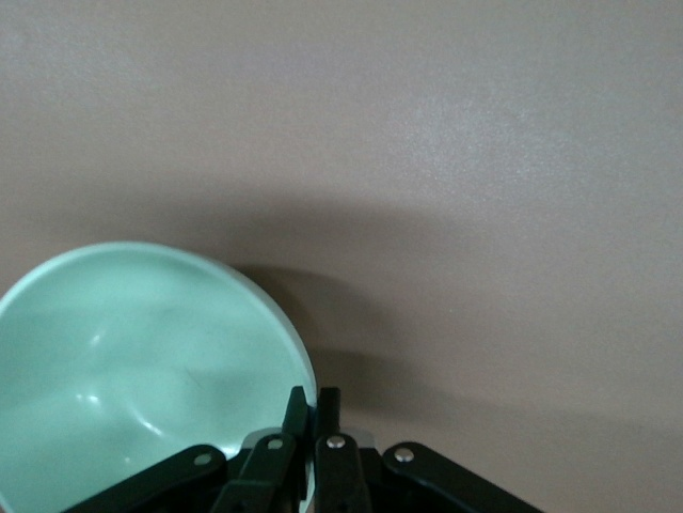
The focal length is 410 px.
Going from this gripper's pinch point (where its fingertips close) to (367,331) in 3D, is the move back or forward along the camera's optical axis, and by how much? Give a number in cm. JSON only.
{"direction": "forward", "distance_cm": 2.5}

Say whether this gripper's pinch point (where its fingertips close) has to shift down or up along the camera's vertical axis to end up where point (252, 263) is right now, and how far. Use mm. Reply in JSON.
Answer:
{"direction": "up", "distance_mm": 57}

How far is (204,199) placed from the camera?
0.611ft

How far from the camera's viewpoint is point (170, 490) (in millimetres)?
97

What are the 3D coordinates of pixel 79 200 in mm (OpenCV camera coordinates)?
(-124, -27, 193)

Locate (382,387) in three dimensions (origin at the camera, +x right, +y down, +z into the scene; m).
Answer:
(0.018, 0.060, 0.192)

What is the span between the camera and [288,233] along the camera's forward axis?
18.5 centimetres

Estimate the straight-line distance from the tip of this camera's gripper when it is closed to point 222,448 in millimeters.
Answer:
64

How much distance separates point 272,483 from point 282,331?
0.203ft

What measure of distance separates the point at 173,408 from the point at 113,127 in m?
0.133

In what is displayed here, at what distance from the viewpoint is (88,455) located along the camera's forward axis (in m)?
0.178

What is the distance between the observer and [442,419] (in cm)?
19.2

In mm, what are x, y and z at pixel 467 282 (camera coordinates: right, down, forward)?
(54, 11, 180)

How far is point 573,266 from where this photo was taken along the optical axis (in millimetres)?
174

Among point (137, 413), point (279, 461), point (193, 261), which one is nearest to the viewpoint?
point (279, 461)

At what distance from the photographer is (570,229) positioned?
17.2cm

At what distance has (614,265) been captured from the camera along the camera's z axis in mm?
172

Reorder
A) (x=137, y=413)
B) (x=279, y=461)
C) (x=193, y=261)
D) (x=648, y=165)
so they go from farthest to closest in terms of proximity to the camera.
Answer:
(x=137, y=413), (x=648, y=165), (x=193, y=261), (x=279, y=461)

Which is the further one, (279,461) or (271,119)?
(271,119)

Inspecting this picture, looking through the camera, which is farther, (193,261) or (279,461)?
(193,261)

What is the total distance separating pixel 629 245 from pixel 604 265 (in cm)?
1.2

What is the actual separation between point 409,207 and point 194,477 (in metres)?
0.125

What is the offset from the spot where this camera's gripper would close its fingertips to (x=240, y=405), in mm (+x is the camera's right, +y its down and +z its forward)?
(-38, 9, 29)

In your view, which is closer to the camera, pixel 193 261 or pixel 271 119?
pixel 193 261

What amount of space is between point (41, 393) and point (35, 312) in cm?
4.0

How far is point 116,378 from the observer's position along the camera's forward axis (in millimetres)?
188

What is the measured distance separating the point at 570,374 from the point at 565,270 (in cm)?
4.7
